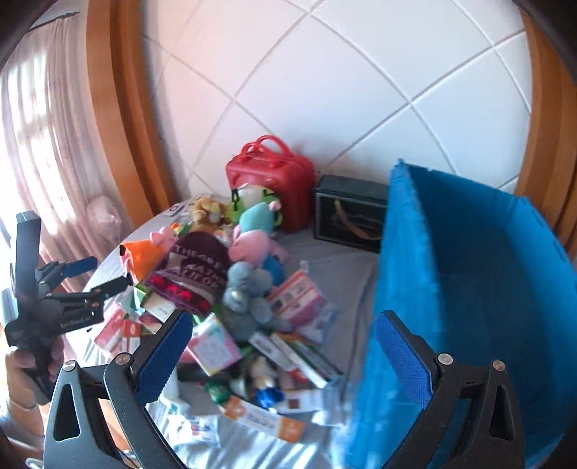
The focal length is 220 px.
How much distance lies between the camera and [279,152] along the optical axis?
0.500 meters

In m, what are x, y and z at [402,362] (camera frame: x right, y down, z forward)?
(0.050, 0.049, 0.076)

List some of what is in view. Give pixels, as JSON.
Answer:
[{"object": "black box", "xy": [350, 216]}, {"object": "maroon knit hat", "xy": [195, 271]}, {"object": "grey cloth", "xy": [339, 267]}, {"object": "blue bin", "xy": [469, 289]}, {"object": "red carry case", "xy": [271, 180]}]

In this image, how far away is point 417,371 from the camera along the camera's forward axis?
0.206 feet

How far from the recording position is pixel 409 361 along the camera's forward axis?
2.75 inches

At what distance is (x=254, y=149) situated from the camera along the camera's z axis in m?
0.486

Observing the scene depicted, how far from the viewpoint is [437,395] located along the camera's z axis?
45 mm

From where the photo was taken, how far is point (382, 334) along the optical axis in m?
0.099

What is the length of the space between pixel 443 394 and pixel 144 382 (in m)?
0.099

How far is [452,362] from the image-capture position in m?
0.057

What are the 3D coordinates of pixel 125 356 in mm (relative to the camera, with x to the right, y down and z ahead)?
(-60, 42, 60)

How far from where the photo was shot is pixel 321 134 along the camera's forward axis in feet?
1.470
